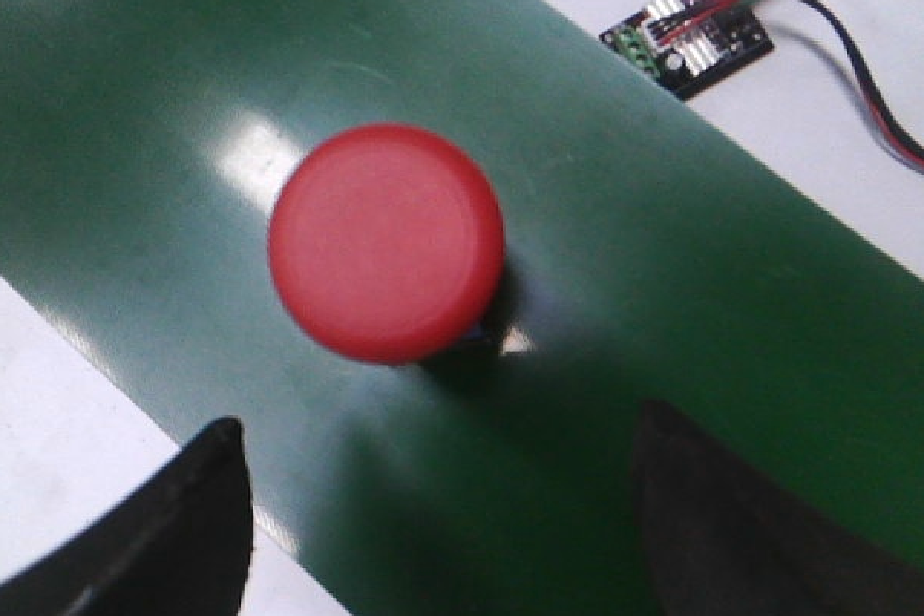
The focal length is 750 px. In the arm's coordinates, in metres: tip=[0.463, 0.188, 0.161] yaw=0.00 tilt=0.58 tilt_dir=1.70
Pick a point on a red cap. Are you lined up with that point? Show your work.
Red cap: pixel (386, 241)
Going straight down, the gripper lands at: (473, 453)
Offset right in the picture ≈ -0.009 m
Offset up in the picture ≈ 0.034 m
Picture right, in the arm's axes = (cos(yaw), sin(yaw)) = (cos(0.00), sin(0.00)) = (1.000, 0.000)
Picture up, in the arm's axes = (-sin(yaw), cos(yaw)) = (0.000, 1.000)
Move = offset right * picture right + offset up * picture up = -0.009 * (1.000, 0.000) + 0.034 * (0.000, 1.000) = (-0.009, 0.034) m
Target = tip + move = (0.463, 0.188) + (-0.009, 0.034) = (0.454, 0.222) m
Length of the move = sqrt((-0.009)^2 + 0.034^2) = 0.035 m
Lined up (within 0.02 m)? 0.035 >= 0.02, so no
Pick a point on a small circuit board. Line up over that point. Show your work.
Small circuit board: pixel (690, 37)
Going straight down, the gripper lands at: (473, 453)
Offset right in the picture ≈ 0.073 m
Offset up in the picture ≈ 0.131 m
Picture right, in the arm's axes = (cos(yaw), sin(yaw)) = (cos(0.00), sin(0.00)) = (1.000, 0.000)
Picture up, in the arm's axes = (-sin(yaw), cos(yaw)) = (0.000, 1.000)
Move = offset right * picture right + offset up * picture up = 0.073 * (1.000, 0.000) + 0.131 * (0.000, 1.000) = (0.073, 0.131) m
Target = tip + move = (0.463, 0.188) + (0.073, 0.131) = (0.536, 0.319) m
Length of the move = sqrt(0.073^2 + 0.131^2) = 0.150 m
Lined up already (within 0.02 m)? 0.150 >= 0.02, so no
